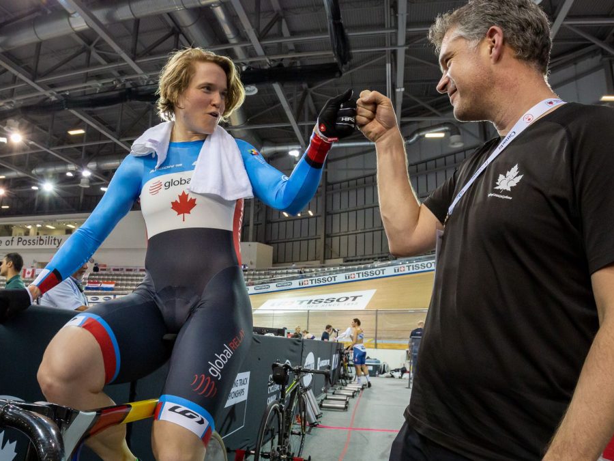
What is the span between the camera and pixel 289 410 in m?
3.92

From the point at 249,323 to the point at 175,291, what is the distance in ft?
0.95

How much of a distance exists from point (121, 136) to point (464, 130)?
15281 millimetres

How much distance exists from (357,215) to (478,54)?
22.9m

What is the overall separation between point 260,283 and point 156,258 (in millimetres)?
16954

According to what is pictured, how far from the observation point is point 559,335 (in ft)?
2.85

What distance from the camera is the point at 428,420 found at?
1027 millimetres

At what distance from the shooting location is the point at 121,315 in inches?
52.0

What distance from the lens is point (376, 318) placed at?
555 inches

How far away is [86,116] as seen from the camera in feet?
57.0

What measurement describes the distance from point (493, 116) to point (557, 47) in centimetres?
1862

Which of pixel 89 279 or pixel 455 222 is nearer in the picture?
pixel 455 222

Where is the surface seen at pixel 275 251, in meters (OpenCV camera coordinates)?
(-1.93, 1.30, 26.48)

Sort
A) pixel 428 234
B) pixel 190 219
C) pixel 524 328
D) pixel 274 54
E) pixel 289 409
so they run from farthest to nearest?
pixel 274 54 > pixel 289 409 > pixel 190 219 > pixel 428 234 > pixel 524 328

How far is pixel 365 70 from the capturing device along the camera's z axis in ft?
53.8

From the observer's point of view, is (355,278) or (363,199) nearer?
(355,278)

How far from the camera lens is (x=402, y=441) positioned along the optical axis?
1122mm

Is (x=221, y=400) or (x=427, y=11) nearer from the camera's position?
(x=221, y=400)

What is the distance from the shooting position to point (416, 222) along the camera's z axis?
4.41 feet

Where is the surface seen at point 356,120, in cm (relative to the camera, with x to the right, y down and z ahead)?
(17, -38, 151)

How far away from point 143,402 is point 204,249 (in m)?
0.54

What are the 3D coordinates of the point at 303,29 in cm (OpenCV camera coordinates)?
(-10, -619, 1328)

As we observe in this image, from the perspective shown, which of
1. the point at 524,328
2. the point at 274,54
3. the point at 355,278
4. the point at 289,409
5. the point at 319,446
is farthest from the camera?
the point at 355,278
